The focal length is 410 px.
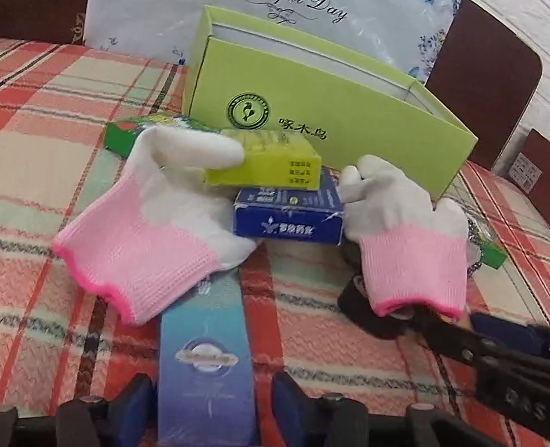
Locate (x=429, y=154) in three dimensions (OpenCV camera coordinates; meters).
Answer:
(0.151, -0.070, 0.379)

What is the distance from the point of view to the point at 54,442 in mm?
77

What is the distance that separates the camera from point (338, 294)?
24.8 centimetres

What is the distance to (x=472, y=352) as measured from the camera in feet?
0.585

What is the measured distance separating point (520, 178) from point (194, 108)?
1.997ft

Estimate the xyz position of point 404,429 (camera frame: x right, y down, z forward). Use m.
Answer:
(0.033, 0.048, 0.088)

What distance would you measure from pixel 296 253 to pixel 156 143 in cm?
11.5

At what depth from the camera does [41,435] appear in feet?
0.250

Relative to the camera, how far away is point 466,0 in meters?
0.490

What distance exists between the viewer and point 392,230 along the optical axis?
244mm

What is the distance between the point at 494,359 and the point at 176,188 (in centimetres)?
17.9

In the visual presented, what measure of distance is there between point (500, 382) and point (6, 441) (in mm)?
180

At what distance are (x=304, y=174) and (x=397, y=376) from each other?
12.3 cm

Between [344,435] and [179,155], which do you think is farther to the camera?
[179,155]

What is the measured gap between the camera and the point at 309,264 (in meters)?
0.260

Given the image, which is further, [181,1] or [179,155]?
[181,1]

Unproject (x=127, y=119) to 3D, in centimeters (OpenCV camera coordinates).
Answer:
(-10.7, -8.0, 28.8)

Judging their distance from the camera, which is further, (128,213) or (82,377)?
(128,213)

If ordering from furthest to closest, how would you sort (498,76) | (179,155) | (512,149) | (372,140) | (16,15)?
(512,149) → (498,76) → (16,15) → (372,140) → (179,155)

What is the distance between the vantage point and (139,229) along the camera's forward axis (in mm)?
185

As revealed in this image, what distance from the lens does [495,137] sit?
0.629 m

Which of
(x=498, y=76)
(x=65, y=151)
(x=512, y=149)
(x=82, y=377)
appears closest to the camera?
(x=82, y=377)

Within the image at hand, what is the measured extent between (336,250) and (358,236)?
3.2 centimetres
